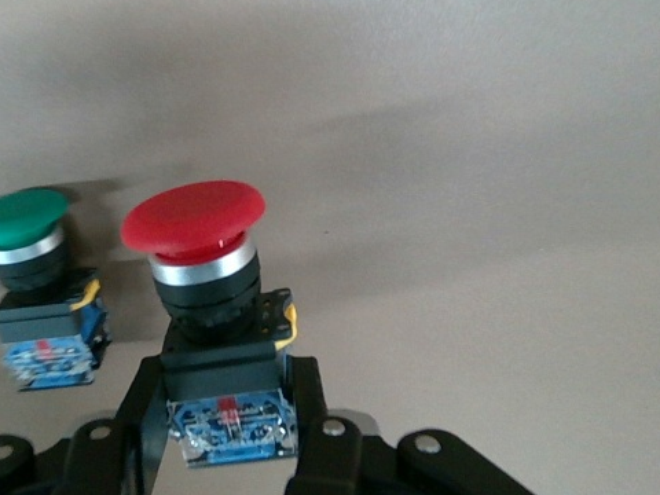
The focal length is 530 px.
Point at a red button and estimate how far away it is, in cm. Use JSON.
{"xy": [193, 223], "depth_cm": 13.8}
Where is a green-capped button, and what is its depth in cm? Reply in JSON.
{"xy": [18, 219], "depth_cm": 19.9}
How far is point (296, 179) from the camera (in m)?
0.22
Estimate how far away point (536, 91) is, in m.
0.20
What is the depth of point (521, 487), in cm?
9.5
